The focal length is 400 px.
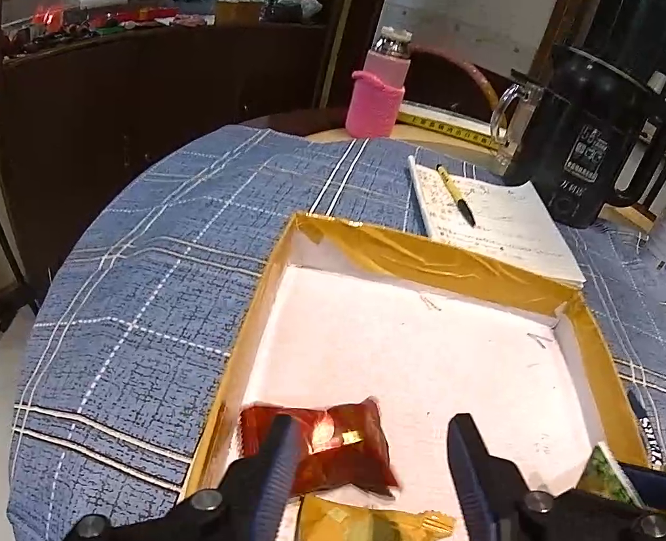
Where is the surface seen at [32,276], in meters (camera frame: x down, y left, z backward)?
(-0.019, 0.944, -1.005)

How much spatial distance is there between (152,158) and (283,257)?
3.676 ft

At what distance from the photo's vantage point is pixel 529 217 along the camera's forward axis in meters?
0.426

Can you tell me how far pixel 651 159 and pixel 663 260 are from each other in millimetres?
148

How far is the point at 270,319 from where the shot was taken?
0.240 metres

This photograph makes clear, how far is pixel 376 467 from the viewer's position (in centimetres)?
15.6

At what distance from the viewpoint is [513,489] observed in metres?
0.072

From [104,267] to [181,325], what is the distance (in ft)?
0.354

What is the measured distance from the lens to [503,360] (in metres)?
0.252

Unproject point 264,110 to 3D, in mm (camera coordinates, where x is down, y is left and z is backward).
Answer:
(-610, 267, -1433)

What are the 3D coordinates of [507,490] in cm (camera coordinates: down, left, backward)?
(4.8, -3.8, -7.2)

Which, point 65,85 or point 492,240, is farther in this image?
point 65,85

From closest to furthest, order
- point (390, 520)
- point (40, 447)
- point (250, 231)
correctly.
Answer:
point (390, 520), point (40, 447), point (250, 231)

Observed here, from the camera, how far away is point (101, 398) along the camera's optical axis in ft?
0.586

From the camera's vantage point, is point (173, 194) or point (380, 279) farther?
point (173, 194)

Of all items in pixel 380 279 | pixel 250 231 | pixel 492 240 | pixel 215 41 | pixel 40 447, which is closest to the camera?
pixel 40 447

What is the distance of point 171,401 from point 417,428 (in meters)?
0.131

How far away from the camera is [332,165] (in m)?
0.442

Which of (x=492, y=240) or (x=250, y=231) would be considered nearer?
(x=250, y=231)

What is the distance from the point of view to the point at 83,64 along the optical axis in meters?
0.803

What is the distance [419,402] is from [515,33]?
1.724 meters

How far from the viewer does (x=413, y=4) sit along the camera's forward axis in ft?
5.123

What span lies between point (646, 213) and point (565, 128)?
0.613 m
